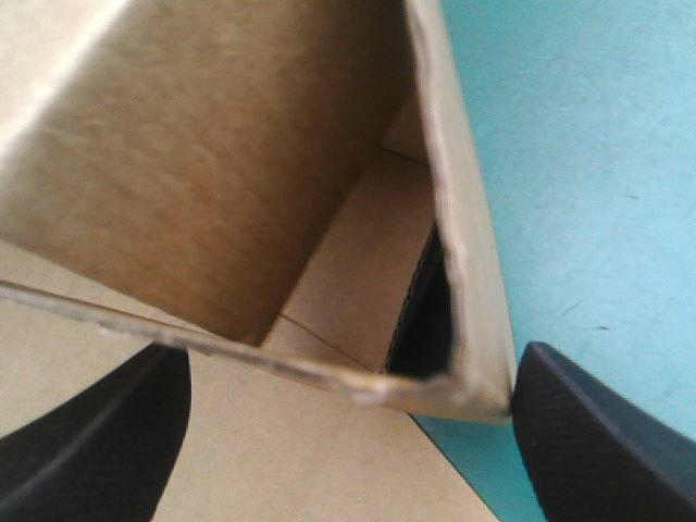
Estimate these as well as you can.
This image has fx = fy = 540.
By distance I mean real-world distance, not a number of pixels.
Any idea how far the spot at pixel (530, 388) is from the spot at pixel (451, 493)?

Around 123 millimetres.

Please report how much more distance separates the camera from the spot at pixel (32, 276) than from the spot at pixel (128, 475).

Looks like 228 millimetres.

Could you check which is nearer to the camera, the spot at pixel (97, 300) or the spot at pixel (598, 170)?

The spot at pixel (598, 170) is closer to the camera.

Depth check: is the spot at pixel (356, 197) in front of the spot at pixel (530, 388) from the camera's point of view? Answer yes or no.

no

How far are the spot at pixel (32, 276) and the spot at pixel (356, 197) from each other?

205 millimetres

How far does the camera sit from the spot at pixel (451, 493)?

214 millimetres.

